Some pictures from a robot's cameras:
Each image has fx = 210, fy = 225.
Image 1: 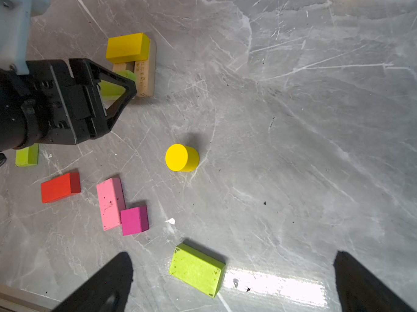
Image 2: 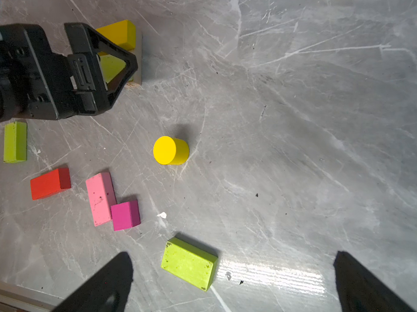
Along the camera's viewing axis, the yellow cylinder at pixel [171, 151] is 22.7 cm out.
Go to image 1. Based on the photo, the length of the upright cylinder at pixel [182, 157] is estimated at 4.1 cm.
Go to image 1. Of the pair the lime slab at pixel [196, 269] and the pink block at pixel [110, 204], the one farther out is the pink block.
